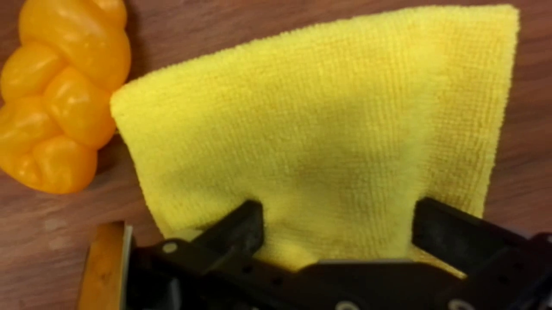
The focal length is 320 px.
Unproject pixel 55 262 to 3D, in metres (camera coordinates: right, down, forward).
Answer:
(-0.125, 0.060, 0.179)

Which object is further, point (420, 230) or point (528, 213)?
point (528, 213)

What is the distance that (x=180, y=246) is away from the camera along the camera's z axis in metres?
0.11

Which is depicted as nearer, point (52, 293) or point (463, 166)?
point (463, 166)

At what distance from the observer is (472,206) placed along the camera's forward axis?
0.449ft

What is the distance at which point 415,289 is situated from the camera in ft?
0.28

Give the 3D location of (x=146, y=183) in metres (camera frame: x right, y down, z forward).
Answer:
(-0.059, 0.012, 0.142)

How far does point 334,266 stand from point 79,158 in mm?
123

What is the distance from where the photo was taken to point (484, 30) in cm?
11.2

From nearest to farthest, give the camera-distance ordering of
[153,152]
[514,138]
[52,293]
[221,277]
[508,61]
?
1. [221,277]
2. [508,61]
3. [153,152]
4. [514,138]
5. [52,293]

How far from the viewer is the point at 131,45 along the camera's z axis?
151 mm

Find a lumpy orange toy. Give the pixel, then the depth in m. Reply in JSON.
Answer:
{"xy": [73, 99], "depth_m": 0.135}

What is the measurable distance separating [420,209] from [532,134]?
7.3 centimetres

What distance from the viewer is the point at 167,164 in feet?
0.45

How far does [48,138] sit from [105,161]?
1.10 inches

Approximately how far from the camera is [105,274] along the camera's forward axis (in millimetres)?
88

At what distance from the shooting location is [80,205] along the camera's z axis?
0.17 m

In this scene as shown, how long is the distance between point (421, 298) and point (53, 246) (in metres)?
0.19
